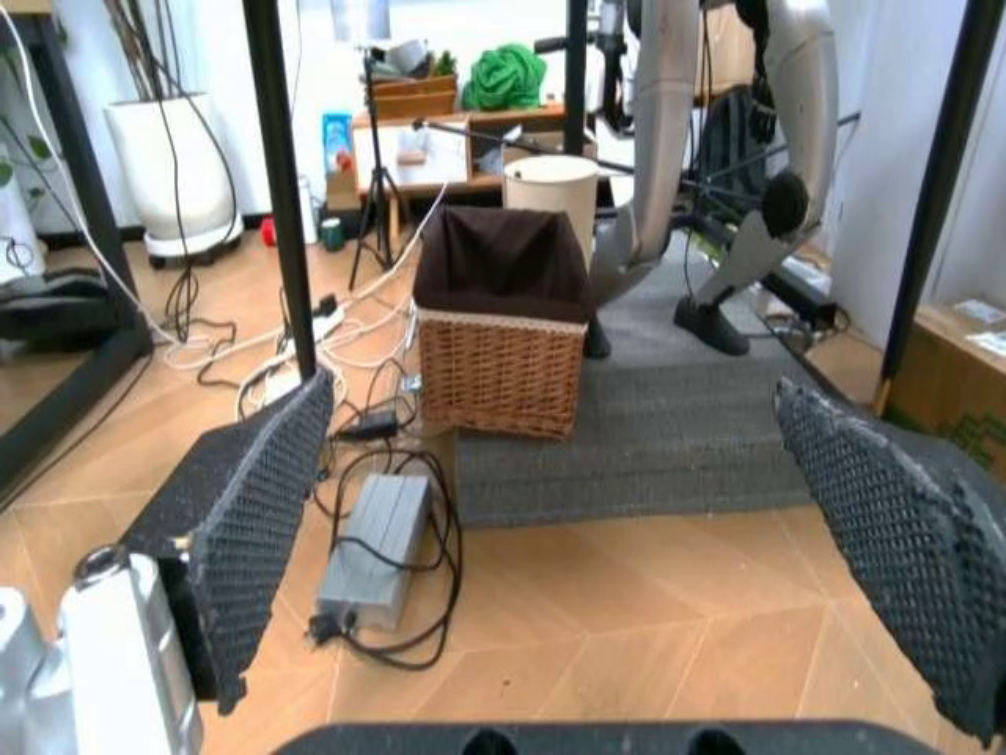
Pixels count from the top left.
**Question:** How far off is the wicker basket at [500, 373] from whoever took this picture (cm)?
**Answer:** Approximately 93.8 cm.

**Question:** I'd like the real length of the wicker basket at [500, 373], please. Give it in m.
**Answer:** Approximately 0.291 m.

